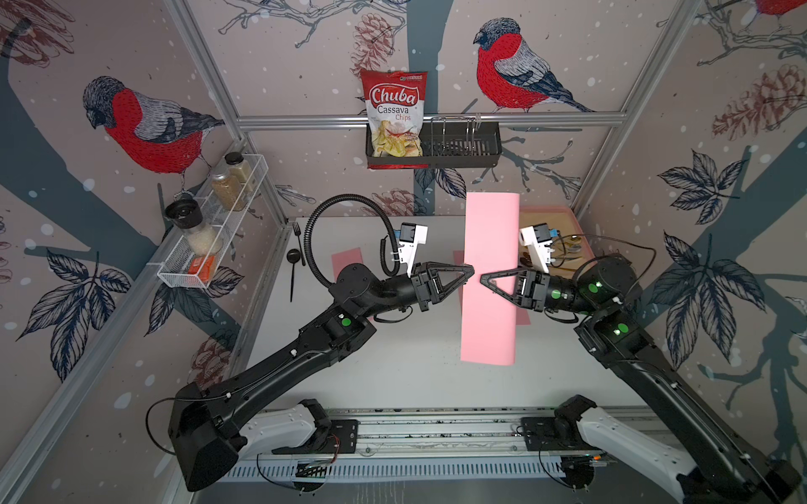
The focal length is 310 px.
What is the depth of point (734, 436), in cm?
40.5
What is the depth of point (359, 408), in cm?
81.2
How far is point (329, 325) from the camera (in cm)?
52.1
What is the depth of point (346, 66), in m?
0.859
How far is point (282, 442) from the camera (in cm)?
57.2
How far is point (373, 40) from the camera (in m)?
0.817
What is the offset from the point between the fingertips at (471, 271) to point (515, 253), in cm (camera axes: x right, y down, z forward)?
7.4, -3.2, -0.5
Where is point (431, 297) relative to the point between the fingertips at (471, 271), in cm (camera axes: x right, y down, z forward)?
-7.1, 4.2, -1.4
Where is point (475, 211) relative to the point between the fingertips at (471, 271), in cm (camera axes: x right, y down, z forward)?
0.7, -10.4, 0.2
